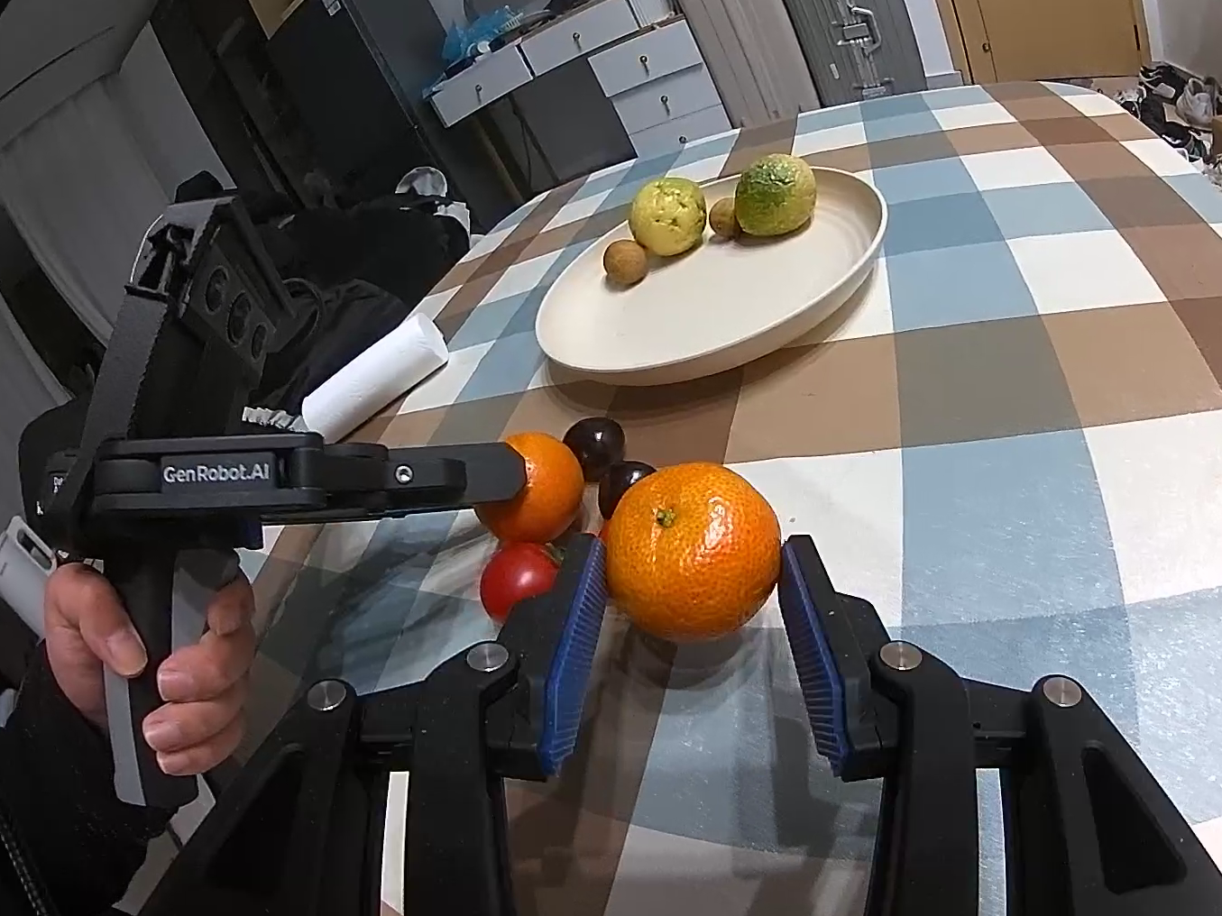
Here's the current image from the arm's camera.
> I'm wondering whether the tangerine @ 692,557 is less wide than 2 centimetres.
no
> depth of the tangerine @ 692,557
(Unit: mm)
107 millimetres
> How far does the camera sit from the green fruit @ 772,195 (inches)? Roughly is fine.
11 inches
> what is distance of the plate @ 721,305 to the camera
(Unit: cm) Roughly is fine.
28 centimetres
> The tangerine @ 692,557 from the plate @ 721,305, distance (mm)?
192 millimetres
